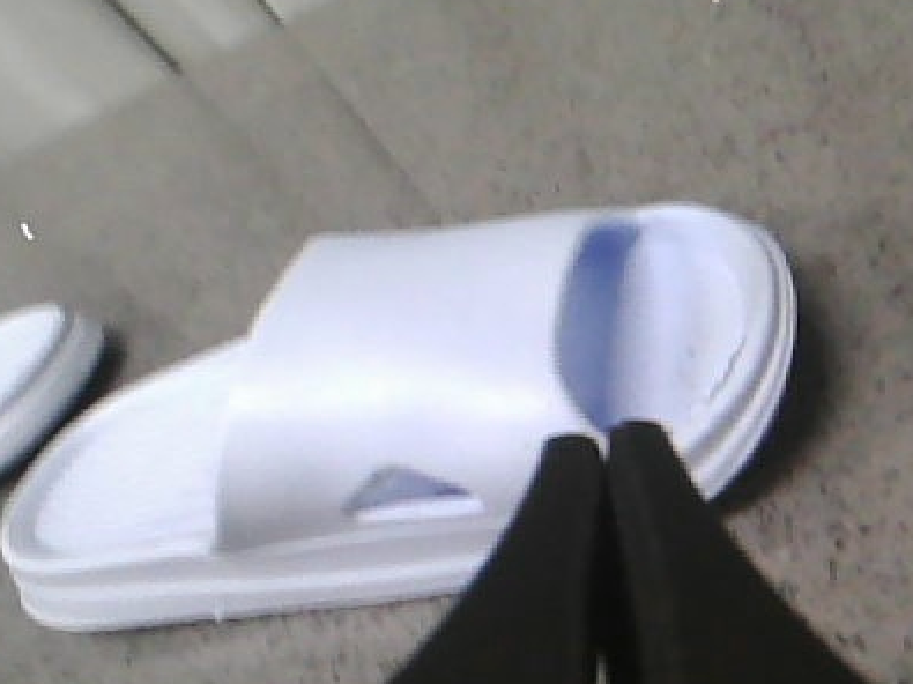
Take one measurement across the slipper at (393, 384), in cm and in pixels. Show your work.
True span ≈ 8.8 cm
Opposite edges: (379, 235), (415, 594)
Span in pixels = √((415 − 379)² + (594 − 235)²) = 361 px
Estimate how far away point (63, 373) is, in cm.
41.0
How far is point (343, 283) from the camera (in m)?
0.276
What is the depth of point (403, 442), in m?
0.243
